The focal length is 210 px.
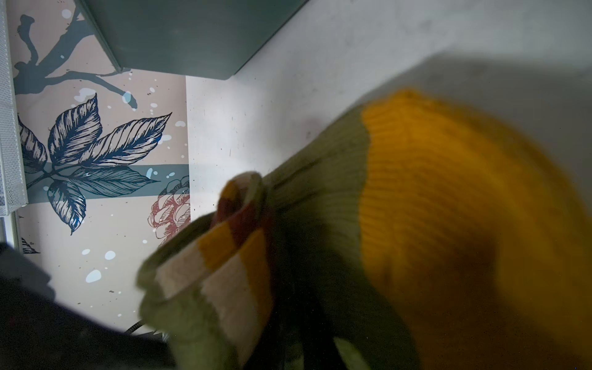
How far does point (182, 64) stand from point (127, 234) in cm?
63.3

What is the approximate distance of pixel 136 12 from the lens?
0.089m

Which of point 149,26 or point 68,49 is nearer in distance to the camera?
point 149,26

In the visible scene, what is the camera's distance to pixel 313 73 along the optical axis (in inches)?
3.66

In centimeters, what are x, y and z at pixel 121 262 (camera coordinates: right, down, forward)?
(-49.5, 21.7, 59.2)

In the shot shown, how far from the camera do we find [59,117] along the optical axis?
49.3 centimetres

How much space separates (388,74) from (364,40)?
0.016m

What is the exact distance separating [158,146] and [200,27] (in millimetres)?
610

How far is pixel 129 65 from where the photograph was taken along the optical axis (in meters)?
0.144

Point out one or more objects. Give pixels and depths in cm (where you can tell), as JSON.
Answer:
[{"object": "dark green compartmented tray", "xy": [179, 31], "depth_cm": 10.6}, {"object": "socks", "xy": [416, 208]}]

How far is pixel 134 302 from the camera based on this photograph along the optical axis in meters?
0.619

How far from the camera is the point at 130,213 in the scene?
23.12 inches

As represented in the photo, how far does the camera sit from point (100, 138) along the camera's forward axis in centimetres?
53.5

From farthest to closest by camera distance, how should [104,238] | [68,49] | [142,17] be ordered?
[104,238]
[68,49]
[142,17]

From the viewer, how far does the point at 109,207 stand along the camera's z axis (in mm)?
562

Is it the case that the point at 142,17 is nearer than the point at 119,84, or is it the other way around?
the point at 142,17

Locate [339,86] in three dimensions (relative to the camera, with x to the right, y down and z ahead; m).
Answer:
(0.017, -0.034, 0.080)

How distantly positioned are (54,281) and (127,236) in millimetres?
173
